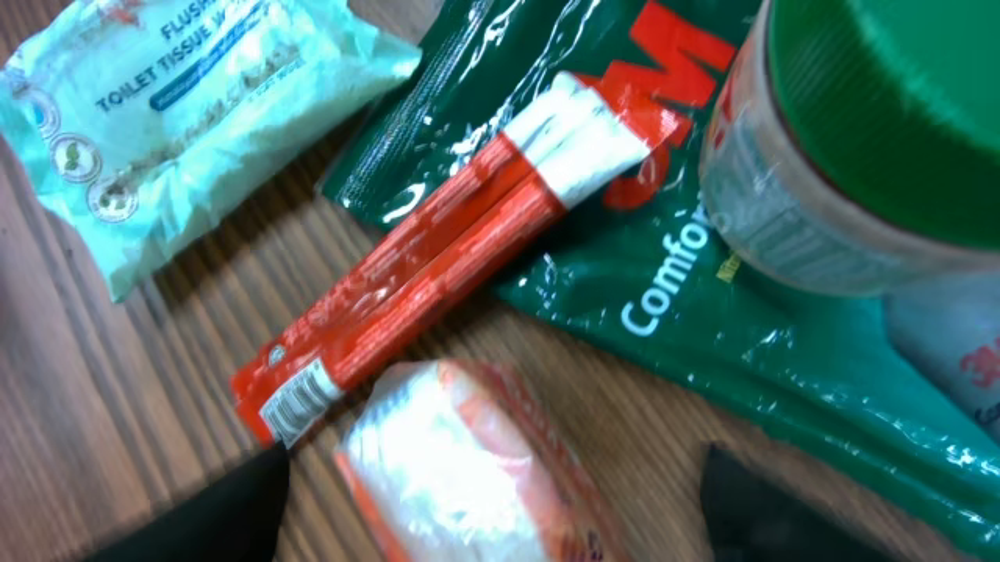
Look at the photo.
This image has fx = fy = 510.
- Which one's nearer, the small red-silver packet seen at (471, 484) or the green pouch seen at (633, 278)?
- The small red-silver packet
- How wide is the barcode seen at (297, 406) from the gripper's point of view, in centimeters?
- Roughly 1.3 cm
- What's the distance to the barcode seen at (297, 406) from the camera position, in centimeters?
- Roughly 14.9 cm
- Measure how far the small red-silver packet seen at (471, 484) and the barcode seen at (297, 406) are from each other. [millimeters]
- Roughly 90 mm
